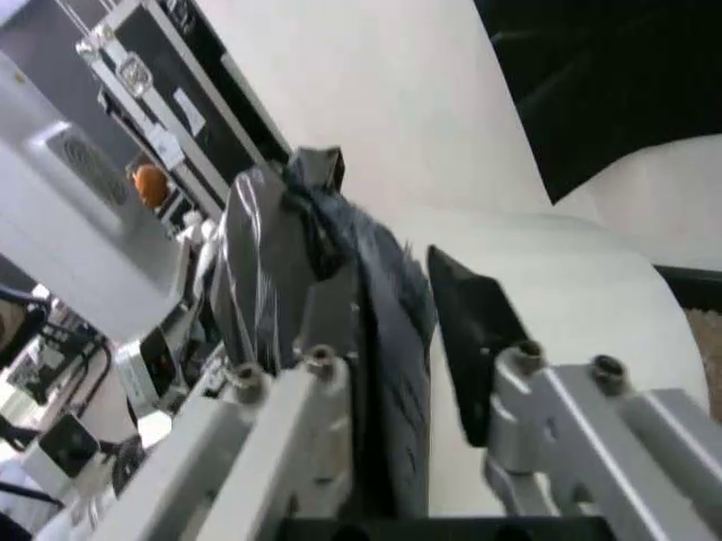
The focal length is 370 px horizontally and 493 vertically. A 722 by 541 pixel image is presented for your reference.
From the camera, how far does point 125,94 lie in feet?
3.79

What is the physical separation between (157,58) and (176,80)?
0.07 metres

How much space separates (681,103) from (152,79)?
1342 millimetres

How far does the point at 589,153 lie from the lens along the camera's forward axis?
0.41 metres

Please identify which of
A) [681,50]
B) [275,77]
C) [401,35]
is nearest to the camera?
[681,50]

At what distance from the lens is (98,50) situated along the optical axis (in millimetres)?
1090

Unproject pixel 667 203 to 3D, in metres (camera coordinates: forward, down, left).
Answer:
(0.429, -0.061, -0.371)

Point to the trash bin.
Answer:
(563, 293)

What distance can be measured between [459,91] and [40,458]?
55.3cm

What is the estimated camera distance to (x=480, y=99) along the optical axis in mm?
498

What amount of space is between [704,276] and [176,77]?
139.8 cm

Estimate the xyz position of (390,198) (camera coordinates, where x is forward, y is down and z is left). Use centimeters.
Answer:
(79.7, -11.9, -7.5)

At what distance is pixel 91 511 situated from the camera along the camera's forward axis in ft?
1.00

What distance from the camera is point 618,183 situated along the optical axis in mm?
449

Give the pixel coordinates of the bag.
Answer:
(389, 339)

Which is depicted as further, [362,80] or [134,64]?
[134,64]

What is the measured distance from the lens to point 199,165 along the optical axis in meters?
1.29

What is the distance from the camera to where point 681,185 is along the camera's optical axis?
0.41 m

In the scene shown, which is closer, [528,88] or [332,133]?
[528,88]
